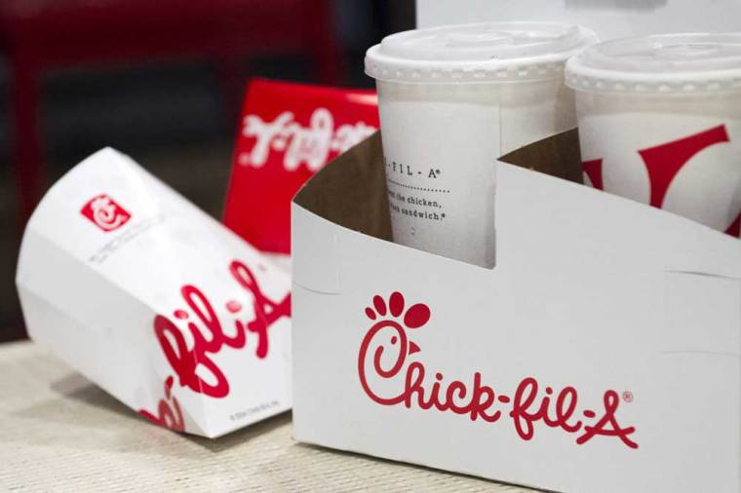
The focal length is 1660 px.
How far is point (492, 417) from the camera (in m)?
0.667
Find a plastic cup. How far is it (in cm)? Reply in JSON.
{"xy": [465, 122], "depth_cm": 67.6}
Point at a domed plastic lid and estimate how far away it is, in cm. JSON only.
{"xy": [477, 52], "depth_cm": 67.7}
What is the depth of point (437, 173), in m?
0.687
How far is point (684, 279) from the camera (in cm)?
61.9
